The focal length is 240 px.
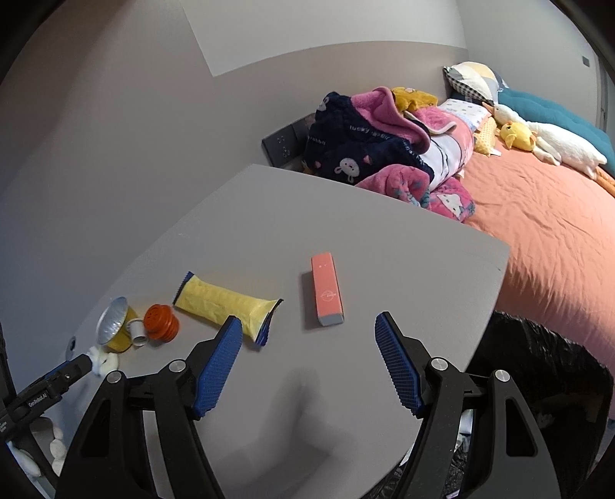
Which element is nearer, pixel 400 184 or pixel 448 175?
pixel 400 184

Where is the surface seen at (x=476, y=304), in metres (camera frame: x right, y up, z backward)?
(0.145, -0.040, -0.163)

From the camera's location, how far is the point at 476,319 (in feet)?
0.510

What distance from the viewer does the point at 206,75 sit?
314mm

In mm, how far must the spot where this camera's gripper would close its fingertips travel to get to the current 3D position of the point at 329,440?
96

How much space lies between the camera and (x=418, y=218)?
0.803 ft

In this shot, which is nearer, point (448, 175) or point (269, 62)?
point (269, 62)

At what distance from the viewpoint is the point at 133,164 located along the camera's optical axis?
307 mm

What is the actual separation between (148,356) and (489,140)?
4.425 feet

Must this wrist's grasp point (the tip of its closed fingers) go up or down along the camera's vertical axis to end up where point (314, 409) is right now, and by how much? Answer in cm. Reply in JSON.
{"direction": "down", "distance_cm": 7.8}

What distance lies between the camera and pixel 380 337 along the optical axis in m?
0.107

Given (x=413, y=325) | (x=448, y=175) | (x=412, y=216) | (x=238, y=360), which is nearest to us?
(x=413, y=325)

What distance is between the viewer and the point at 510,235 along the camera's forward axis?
477mm

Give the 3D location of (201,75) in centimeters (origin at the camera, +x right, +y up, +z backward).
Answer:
(-20.1, 34.4, -30.7)

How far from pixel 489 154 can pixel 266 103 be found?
0.937 metres

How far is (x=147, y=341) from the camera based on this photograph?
0.773 ft

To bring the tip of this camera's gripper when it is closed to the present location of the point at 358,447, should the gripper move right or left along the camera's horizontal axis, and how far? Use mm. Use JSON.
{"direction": "right", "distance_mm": 34}

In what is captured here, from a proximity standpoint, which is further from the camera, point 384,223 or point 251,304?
point 384,223

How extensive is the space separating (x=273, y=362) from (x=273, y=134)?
0.473m

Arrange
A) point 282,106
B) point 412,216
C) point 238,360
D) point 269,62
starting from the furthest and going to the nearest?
point 282,106
point 269,62
point 412,216
point 238,360

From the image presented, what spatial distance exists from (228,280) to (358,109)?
0.401m

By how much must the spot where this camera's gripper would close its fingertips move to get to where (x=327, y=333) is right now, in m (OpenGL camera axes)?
(0.015, -0.027, -0.062)

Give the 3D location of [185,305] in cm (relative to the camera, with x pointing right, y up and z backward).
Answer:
(-14.4, -5.5, -24.5)

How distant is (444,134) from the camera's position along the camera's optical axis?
1.723ft

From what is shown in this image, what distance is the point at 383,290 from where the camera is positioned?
0.665ft

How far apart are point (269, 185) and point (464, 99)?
157.3 centimetres

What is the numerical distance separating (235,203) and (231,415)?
0.323 m
